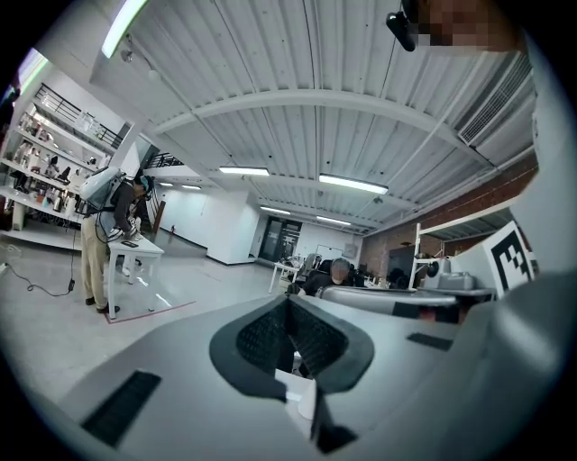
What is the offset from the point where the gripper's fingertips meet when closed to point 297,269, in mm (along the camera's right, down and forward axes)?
(257, 883, 2963)

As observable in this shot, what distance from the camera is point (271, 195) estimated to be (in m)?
4.817

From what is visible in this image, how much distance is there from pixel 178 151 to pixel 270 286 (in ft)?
13.696

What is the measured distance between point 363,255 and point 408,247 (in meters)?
2.721

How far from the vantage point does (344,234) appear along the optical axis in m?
4.747

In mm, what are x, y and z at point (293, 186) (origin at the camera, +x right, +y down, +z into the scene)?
(195, -1213, 3717)

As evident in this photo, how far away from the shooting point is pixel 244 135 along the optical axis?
209.8 cm

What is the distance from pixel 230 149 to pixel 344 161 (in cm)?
235.9

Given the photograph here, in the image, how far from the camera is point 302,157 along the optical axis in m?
2.380

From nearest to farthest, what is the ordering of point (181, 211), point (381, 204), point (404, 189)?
point (404, 189), point (381, 204), point (181, 211)

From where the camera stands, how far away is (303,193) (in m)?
3.939

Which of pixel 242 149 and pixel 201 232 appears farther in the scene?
pixel 201 232

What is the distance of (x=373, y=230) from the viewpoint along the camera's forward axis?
448.6 cm

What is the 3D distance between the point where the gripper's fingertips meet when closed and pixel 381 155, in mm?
2493

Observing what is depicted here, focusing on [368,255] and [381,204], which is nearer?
[381,204]

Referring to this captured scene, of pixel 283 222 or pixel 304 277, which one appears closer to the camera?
pixel 304 277

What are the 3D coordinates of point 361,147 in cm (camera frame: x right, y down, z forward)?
(114.3, -125.5, 171.3)

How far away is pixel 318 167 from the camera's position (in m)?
2.543

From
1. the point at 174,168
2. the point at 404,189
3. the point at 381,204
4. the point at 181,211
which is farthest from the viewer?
the point at 181,211

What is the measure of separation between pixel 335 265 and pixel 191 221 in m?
5.576

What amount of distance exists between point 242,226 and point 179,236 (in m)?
2.824

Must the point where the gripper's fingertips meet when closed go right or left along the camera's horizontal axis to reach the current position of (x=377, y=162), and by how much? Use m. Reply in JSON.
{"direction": "right", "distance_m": 1.512}

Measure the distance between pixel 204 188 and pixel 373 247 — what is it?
7014mm

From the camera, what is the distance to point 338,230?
4789 mm

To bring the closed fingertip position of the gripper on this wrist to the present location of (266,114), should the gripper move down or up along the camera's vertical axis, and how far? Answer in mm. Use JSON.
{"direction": "up", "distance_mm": 1707}

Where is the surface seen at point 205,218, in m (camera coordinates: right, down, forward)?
(-3.147, -0.438, 4.776)

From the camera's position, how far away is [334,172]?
256.8 centimetres
